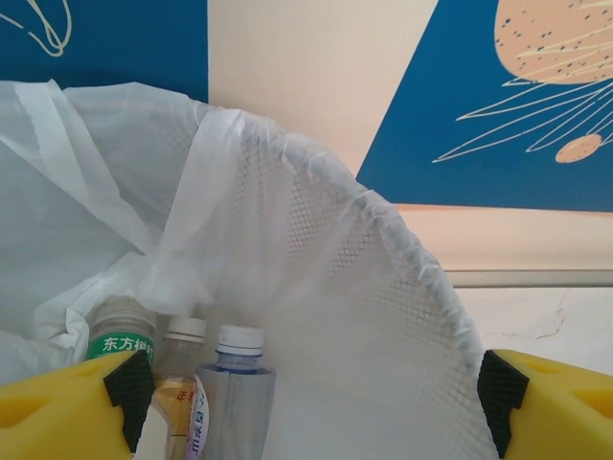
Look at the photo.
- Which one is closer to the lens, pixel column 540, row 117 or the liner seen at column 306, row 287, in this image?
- the liner seen at column 306, row 287
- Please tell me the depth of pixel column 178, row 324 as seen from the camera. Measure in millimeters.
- 247 millimeters
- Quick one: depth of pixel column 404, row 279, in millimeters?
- 150 millimeters
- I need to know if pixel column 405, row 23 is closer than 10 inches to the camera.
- yes
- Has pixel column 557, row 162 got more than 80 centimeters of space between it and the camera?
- no
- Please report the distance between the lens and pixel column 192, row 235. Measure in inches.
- 7.8 inches
